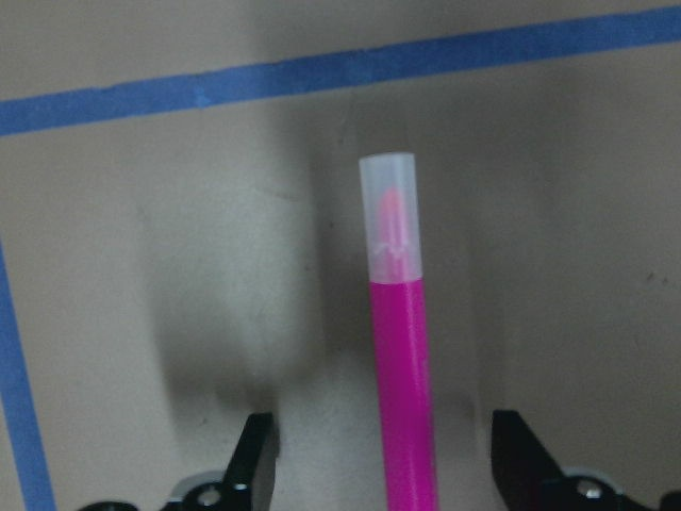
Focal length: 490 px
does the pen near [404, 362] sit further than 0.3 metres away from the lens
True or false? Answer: false
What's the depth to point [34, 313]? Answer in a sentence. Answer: Looking through the camera, point [34, 313] is about 0.152 metres away.
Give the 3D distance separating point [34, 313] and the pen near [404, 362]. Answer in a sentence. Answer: The pen near [404, 362] lies at a distance from point [34, 313] of about 0.114 metres.
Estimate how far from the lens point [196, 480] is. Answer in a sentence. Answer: Relative to the camera, point [196, 480] sits at a depth of 0.157 metres.
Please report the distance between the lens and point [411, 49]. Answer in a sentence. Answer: The estimated depth of point [411, 49] from the camera is 0.144 metres.
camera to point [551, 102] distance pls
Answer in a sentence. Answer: The photo places point [551, 102] at a depth of 0.146 metres.
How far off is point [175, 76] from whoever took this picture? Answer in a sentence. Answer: Point [175, 76] sits 0.145 metres from the camera.
